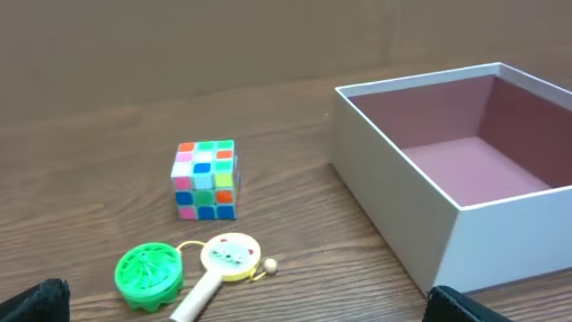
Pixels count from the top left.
Comparing how far the green round toy and the colourful puzzle cube are from the camera, the farther is the colourful puzzle cube.
Edge to edge, the green round toy spans 5.2 centimeters.
